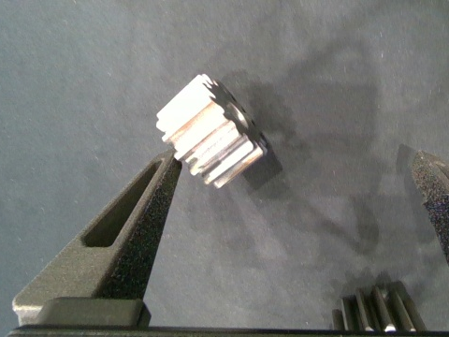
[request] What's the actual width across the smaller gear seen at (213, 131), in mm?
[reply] approx. 32 millimetres
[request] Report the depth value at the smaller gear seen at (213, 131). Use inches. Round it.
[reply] approx. 4 inches
